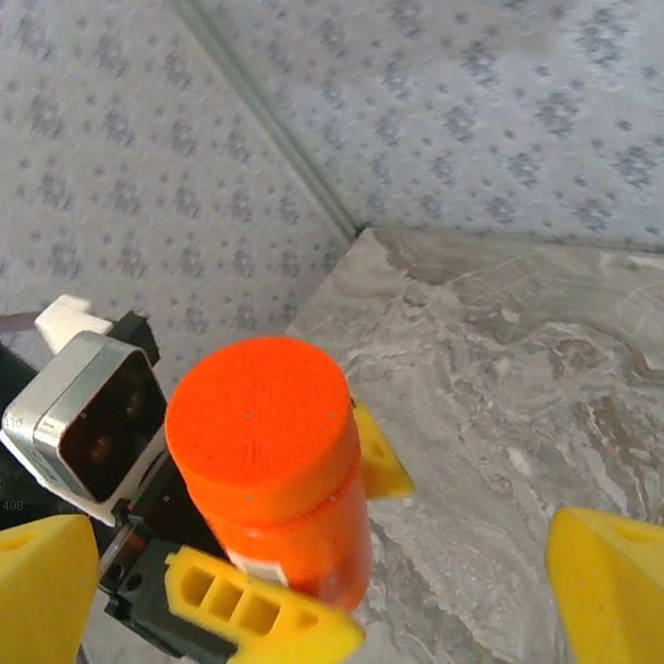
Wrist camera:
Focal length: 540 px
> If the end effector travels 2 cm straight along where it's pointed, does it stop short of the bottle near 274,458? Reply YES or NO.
YES
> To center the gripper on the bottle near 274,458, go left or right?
Confirmed: left.
